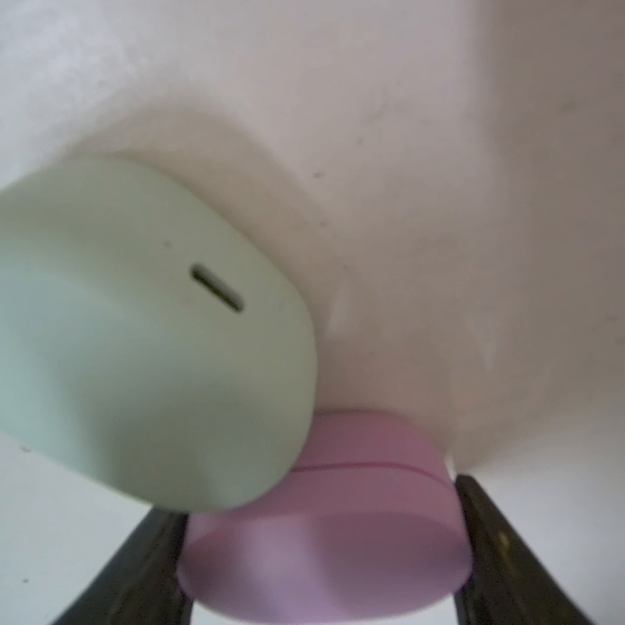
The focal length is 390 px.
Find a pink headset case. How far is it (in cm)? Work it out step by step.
Pixel: (330, 531)
Edge pixels: (188, 522), (462, 512)
Size in pixels = sqrt((462 - 188)**2 + (522 - 512)**2) = 274 px
Physical size ~ 5.2 cm
Depth = focal length * physical size / size in pixels = 390 * 5.2 / 274 = 7.4 cm
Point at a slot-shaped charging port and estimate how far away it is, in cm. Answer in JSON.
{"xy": [217, 288], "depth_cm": 5.7}
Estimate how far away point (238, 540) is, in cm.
6.9
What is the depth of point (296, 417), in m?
0.063
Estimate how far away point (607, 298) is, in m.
0.078
